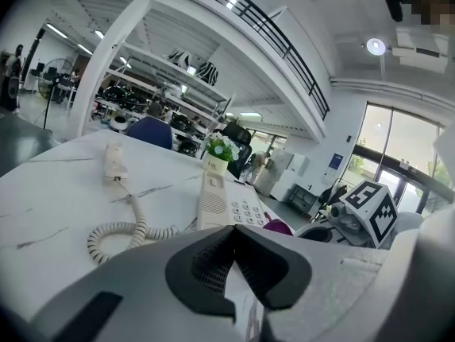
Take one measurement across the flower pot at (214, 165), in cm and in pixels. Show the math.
Real size ≈ 11.7 cm
Edge pixels: (203, 160), (226, 170)
Apparent size = √((226 − 203)² + (170 − 160)²) = 25 px
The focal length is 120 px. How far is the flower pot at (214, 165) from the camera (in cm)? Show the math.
Distance from the camera = focal length × real size / apparent size = 120 × 11.7 / 25 = 56.2 cm
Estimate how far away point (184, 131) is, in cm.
182.5
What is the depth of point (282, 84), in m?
2.017
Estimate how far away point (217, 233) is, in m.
0.088
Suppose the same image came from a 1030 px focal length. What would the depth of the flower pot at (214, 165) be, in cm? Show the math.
Distance from the camera = focal length × real size / apparent size = 1030 × 11.7 / 25 = 482.0 cm
